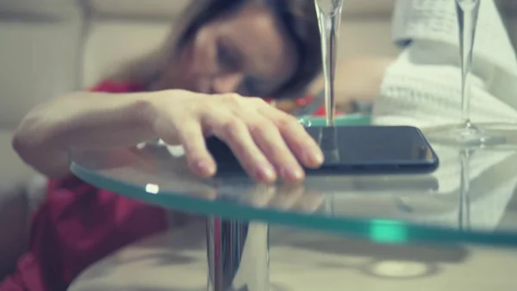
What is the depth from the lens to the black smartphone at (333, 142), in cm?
88.6
